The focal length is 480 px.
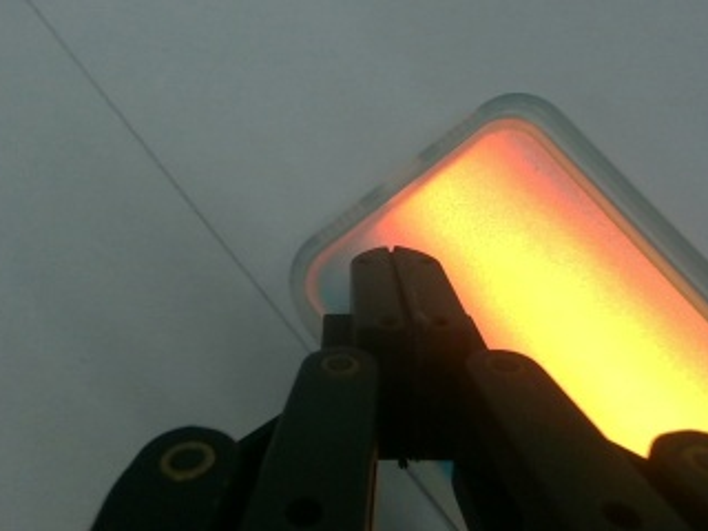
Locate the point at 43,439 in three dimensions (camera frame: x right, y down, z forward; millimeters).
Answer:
(-77, 43, 118)

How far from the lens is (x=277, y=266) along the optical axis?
0.120 metres

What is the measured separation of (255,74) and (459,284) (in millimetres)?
79

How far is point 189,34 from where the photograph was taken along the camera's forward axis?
13.6 centimetres

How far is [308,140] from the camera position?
0.414ft

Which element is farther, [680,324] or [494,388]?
[680,324]

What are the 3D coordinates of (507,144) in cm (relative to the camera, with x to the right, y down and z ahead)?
(3.8, -3.0, 12.0)

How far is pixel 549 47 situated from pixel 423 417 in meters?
0.102

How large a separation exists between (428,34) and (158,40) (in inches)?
3.03

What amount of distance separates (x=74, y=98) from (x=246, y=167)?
0.190 feet

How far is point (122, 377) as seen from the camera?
0.119 metres

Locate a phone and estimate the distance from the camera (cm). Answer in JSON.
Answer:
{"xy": [587, 299], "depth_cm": 11.1}

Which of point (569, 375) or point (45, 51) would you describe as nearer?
point (569, 375)

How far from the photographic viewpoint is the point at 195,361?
0.118 m

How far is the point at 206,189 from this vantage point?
127 millimetres

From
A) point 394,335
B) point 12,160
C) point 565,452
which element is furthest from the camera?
point 12,160

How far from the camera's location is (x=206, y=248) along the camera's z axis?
4.85 inches

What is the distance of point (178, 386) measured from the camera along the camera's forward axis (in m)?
0.117
